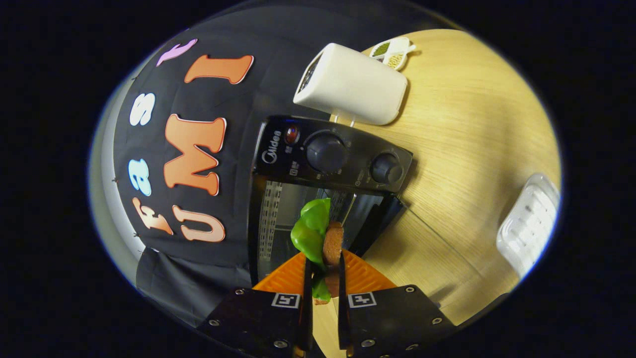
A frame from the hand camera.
Input: What is the depth value of pixel (419,126)? [centimeters]
Output: 20.2
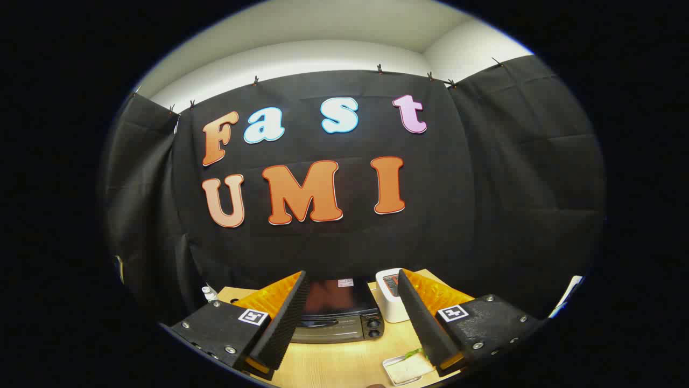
Input: What is the depth value of pixel (329,82)? [centimeters]
Output: 75.0
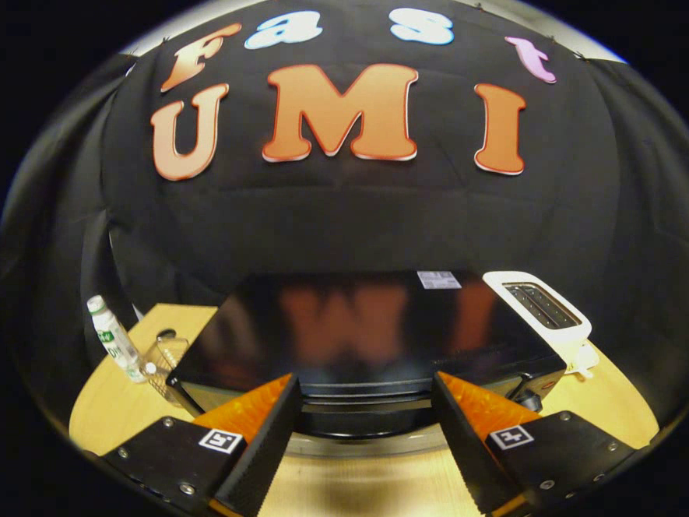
Input: What is the depth value of pixel (174,295)? [centimeters]
Output: 73.2
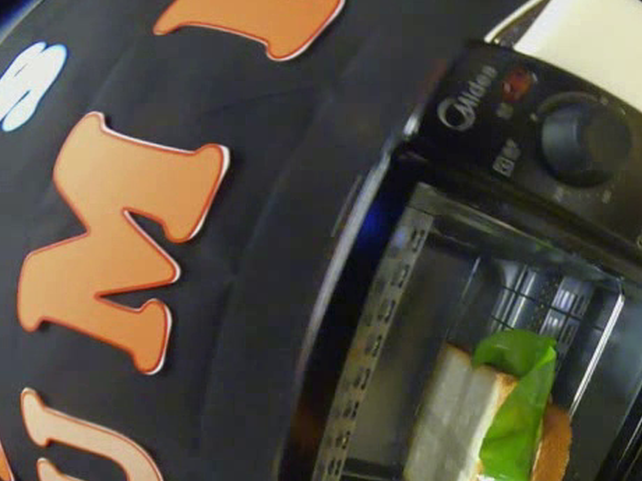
Input: What is the depth value of pixel (177,149)? [centimeters]
Output: 60.8
